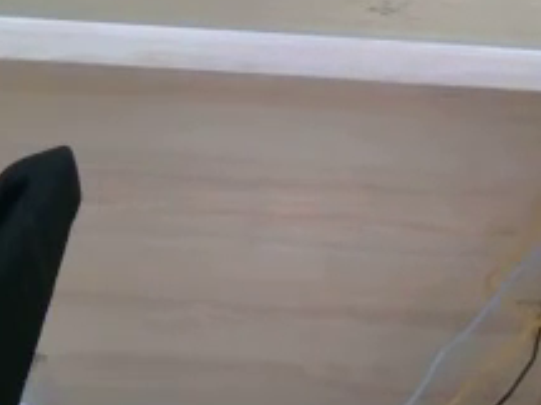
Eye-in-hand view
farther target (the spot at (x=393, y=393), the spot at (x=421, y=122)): the spot at (x=393, y=393)
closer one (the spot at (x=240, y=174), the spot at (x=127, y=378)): the spot at (x=240, y=174)
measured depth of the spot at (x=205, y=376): 1138 millimetres
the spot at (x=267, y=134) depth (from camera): 884 millimetres
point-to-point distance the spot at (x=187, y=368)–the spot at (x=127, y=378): 89 millimetres
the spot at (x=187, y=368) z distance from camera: 1134 millimetres
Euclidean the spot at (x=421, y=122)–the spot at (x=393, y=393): 437 millimetres
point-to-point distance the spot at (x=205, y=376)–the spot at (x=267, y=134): 410 millimetres
